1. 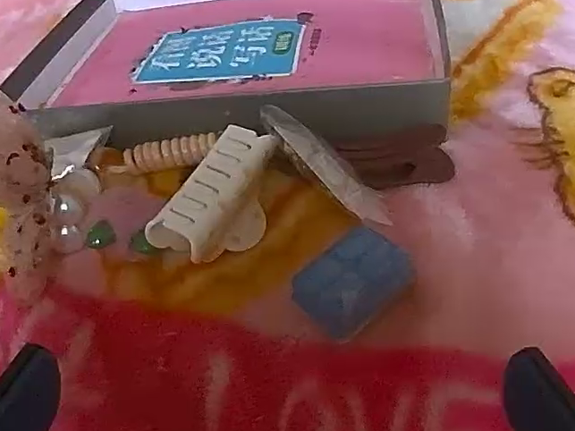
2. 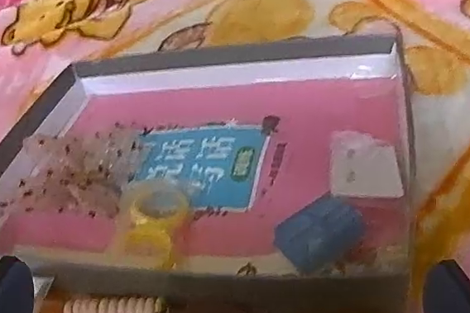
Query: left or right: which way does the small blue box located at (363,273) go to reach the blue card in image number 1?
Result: Left.
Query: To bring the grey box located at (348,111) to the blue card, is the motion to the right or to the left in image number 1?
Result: Left.
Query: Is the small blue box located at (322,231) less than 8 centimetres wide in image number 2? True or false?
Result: True.
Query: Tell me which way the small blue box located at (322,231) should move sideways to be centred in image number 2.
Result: Left.
